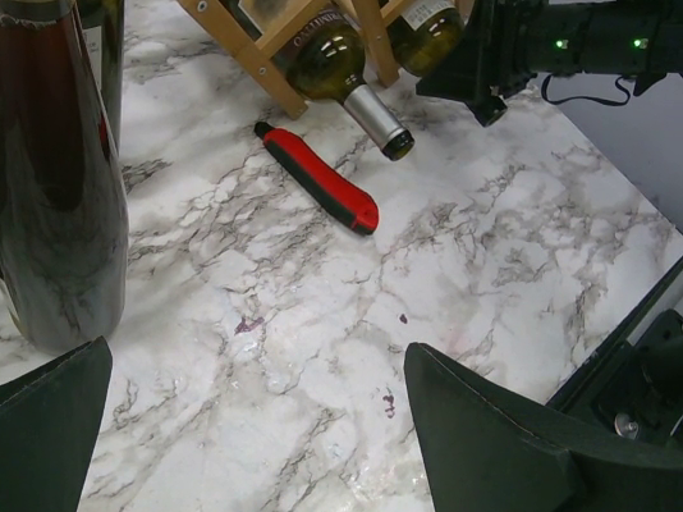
Query: How far is the wine bottle seen at x=46, y=176 laterally from where the fingertips are (m)?
Result: It comes to 0.088 m left.
Query: How far is the light wooden wine rack seen at x=237, y=40 laterally from where the fingertips are (m)?
Result: It comes to 0.025 m left.
Query: The wine bottle seen at x=46, y=176: still ahead of the fingertips after they advance 0.04 m in the direction they face?
Result: yes
Query: Along the tool's pointing axis, how far past the tip is the light wooden wine rack seen at x=237, y=40 (m)?
Result: Around 0.304 m to go.
